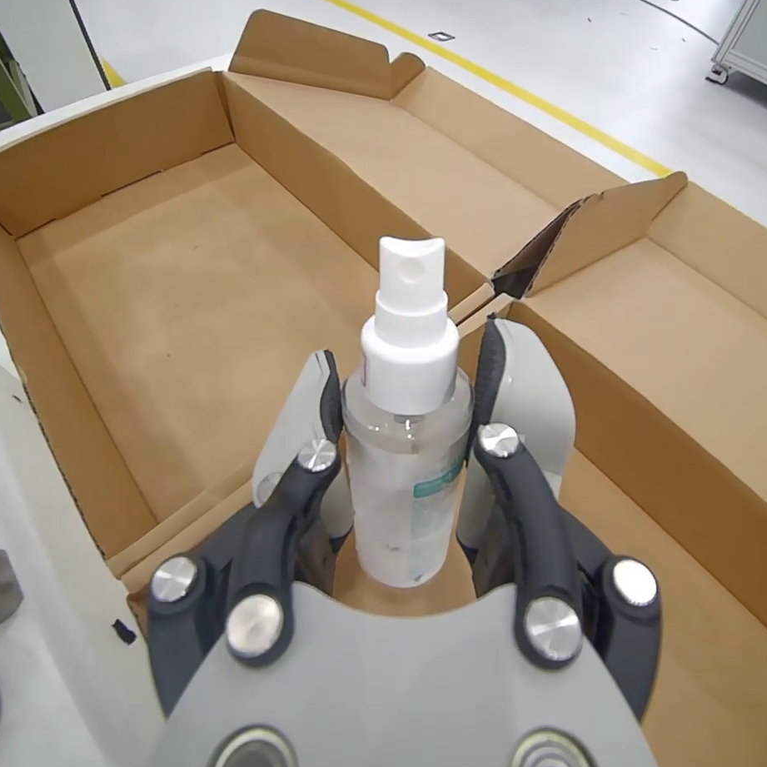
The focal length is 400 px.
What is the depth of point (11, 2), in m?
1.12
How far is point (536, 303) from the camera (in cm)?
21.0
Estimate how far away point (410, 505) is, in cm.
12.0
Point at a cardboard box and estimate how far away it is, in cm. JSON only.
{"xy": [166, 248], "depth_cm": 30.2}
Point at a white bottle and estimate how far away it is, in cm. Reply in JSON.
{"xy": [407, 400], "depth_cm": 10.3}
